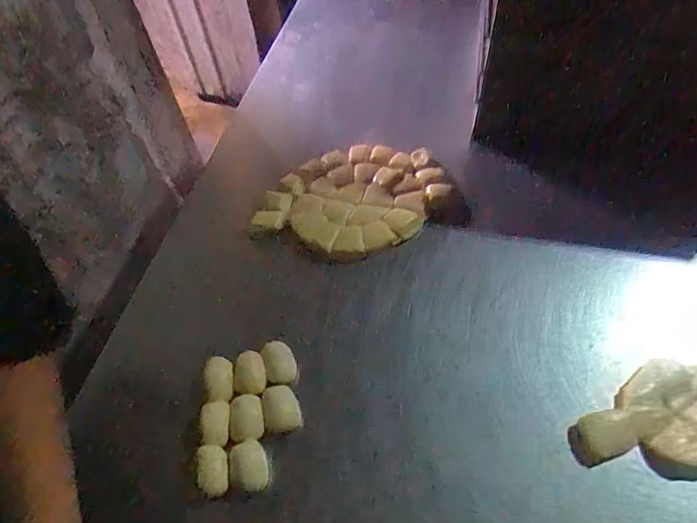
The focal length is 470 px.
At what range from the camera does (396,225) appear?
0.597m

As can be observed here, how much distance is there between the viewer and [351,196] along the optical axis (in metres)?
0.617

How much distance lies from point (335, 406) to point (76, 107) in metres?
0.765

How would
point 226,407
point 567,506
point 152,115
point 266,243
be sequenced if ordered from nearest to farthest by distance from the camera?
1. point 567,506
2. point 226,407
3. point 266,243
4. point 152,115

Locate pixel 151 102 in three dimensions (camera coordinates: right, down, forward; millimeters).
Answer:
(-471, -381, 1118)

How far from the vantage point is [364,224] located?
23.58 inches

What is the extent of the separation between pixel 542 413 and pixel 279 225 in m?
0.372

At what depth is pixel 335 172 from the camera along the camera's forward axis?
0.651 metres

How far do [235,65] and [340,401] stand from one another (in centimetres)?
201.9

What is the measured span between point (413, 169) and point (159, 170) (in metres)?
0.820

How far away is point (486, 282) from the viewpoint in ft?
1.784

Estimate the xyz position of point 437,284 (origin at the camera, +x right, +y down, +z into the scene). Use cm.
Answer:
(10.7, 2.8, 56.0)

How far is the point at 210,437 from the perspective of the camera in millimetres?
456

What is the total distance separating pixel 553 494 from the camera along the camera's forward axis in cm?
42.4

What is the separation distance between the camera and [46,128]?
2.746ft

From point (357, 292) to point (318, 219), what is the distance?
108 mm

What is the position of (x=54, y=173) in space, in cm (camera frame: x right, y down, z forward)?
(-54.0, -16.3, 86.0)

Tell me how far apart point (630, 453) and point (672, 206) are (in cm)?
39.1

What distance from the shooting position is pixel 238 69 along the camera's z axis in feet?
7.044

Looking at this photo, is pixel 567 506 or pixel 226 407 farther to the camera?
pixel 226 407

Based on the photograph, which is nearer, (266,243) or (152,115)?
(266,243)

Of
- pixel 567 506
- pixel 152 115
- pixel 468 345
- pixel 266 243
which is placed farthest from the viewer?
pixel 152 115

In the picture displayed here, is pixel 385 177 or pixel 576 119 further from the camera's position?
pixel 385 177
